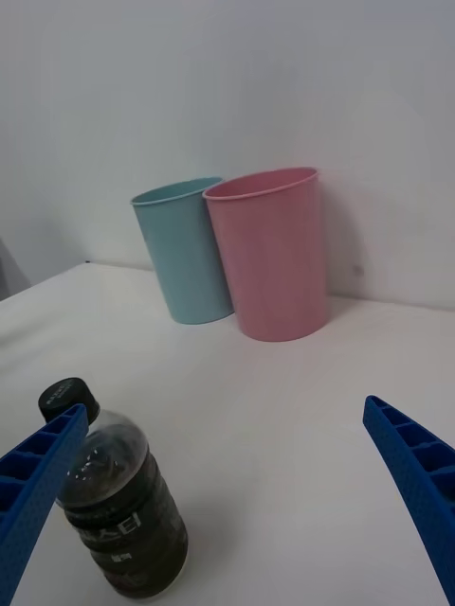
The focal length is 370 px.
Prompt: Depth estimate for point [30, 100], please. No need to be exact. Don't use digits.
Response: nine hundred forty-three millimetres

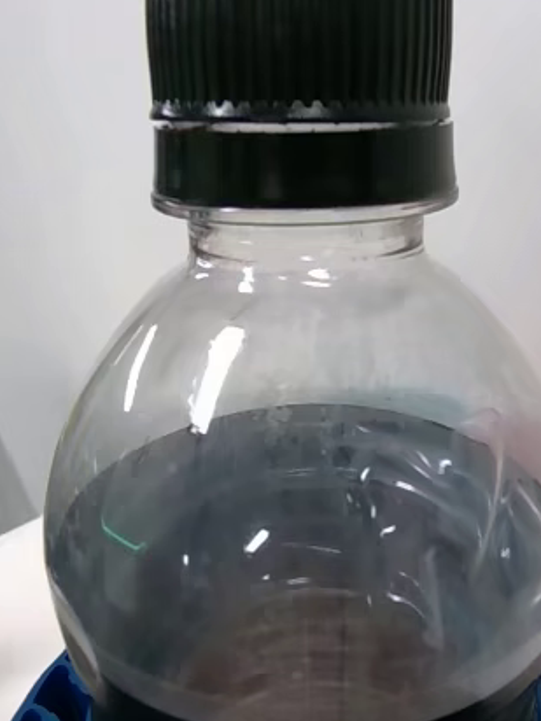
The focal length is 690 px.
Prompt: Depth estimate for point [62, 165], please. No need to be exact. Don't use digits.
Response: nine hundred ten millimetres

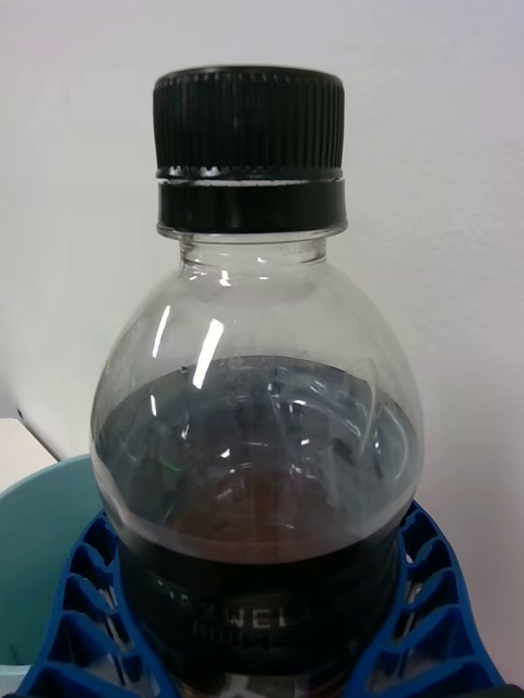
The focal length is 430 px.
Prompt: Depth estimate for point [59, 538], please. No need to be exact. Don't use digits.
Response: three hundred thirty-four millimetres

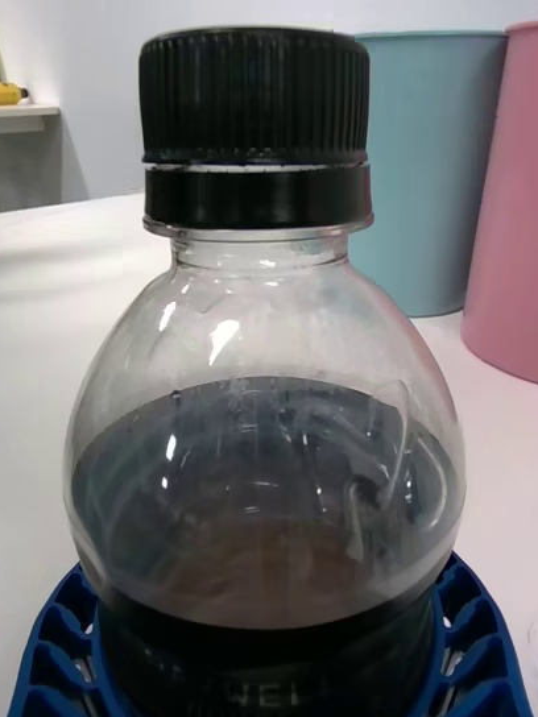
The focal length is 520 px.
Prompt: Depth estimate for point [491, 376], please. No need to be exact. Don't use digits.
Response: three hundred eighty millimetres

